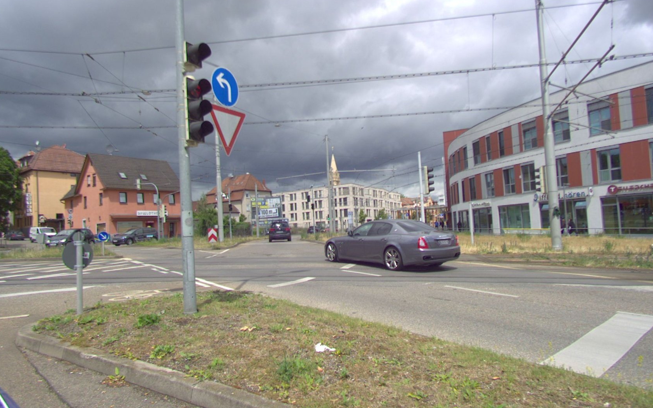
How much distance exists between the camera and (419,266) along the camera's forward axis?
1012cm

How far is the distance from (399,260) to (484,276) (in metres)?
2.14

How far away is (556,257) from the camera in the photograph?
14.4 m

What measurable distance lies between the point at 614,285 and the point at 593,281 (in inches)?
20.5

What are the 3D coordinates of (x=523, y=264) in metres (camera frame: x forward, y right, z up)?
(12.77, 6.32, -1.90)

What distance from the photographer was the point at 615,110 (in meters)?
31.8

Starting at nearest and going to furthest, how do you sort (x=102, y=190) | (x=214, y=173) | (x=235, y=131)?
(x=235, y=131), (x=214, y=173), (x=102, y=190)

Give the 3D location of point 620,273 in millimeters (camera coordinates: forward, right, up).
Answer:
(10452, 7656, -1758)

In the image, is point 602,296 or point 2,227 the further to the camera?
point 2,227

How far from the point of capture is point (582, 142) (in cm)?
3382

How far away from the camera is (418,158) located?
1648cm

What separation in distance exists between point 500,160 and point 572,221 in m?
10.6

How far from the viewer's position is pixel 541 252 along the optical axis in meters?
16.5

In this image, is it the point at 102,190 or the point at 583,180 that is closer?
the point at 583,180

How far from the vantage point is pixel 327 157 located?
40.2 metres

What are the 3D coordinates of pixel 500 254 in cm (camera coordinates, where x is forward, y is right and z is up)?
(1545, 676, -193)

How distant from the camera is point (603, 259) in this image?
1374cm

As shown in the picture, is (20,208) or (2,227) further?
(20,208)

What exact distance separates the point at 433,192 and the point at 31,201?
66729 millimetres

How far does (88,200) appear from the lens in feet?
157

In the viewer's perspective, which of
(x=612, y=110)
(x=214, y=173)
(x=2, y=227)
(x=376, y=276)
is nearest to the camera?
(x=376, y=276)

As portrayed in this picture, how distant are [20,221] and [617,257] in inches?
3041

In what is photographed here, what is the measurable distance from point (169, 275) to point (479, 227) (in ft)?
138
